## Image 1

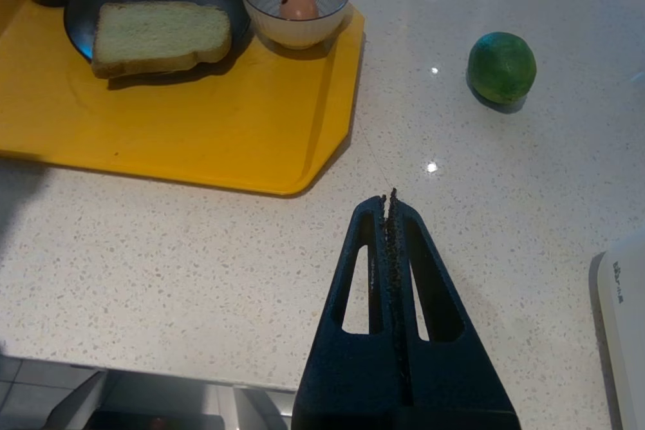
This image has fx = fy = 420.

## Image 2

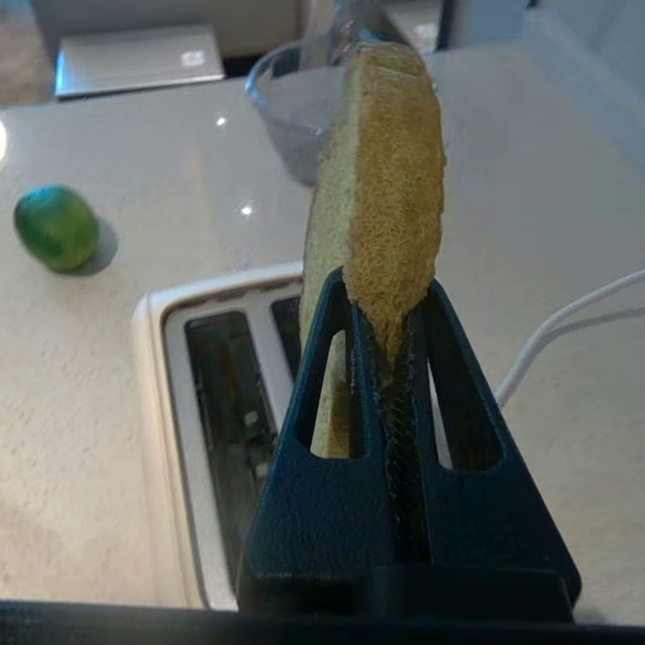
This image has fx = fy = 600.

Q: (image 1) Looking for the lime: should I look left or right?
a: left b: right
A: b
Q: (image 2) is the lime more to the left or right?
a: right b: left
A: b
